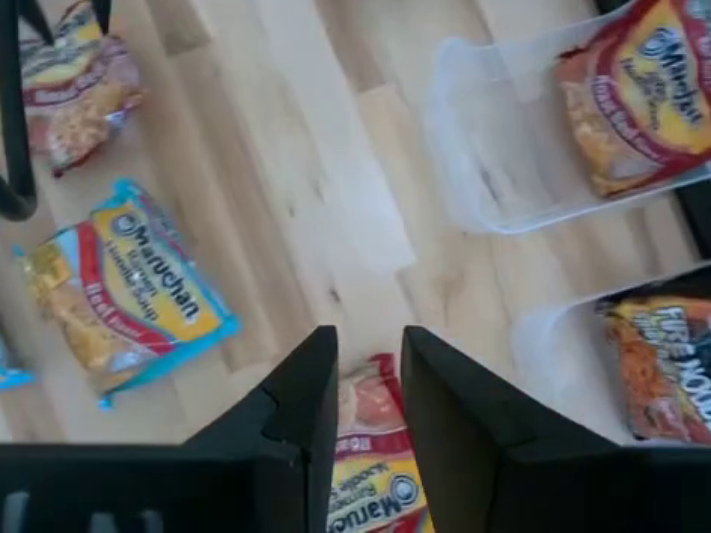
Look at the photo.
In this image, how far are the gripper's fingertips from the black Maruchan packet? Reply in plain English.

29.8 centimeters away.

